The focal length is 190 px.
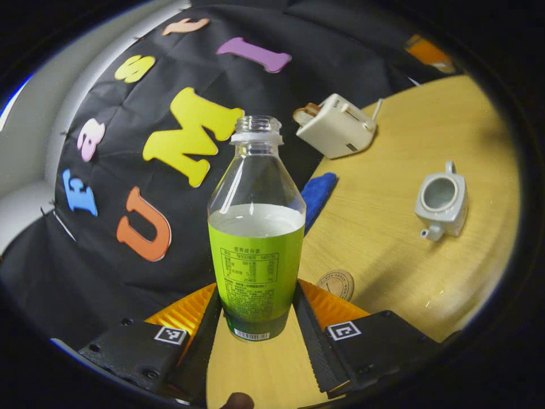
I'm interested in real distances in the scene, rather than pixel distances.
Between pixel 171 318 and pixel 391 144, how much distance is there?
518mm

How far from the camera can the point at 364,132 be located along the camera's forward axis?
38.7cm

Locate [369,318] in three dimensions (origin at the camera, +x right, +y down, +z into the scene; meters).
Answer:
(0.053, 0.066, 0.066)

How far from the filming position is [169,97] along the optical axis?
0.47 meters

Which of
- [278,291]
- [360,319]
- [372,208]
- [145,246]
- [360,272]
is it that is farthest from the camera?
[145,246]

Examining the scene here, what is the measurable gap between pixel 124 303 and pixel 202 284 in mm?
435

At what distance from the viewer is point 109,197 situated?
0.53 m

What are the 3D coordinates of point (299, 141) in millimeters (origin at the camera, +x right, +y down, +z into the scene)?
(96, -245, 583)

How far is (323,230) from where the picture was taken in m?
0.39

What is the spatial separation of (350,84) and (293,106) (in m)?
0.27

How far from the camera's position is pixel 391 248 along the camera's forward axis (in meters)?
0.21

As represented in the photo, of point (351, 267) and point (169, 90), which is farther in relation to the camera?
point (169, 90)

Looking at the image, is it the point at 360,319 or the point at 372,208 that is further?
the point at 372,208

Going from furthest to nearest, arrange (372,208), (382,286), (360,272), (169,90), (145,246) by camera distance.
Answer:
(145,246), (169,90), (372,208), (360,272), (382,286)

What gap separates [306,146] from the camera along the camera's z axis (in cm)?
59.3

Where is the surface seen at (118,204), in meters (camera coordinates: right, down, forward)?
(-0.617, -0.006, 0.537)

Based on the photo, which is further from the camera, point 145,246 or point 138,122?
point 145,246

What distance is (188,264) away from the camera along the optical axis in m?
0.60

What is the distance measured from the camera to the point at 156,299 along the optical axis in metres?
0.60

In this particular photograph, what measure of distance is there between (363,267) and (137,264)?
80.4 cm

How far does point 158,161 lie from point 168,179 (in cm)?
8.3

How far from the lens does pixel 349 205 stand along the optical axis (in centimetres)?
36.8

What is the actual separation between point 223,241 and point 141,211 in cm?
64.3
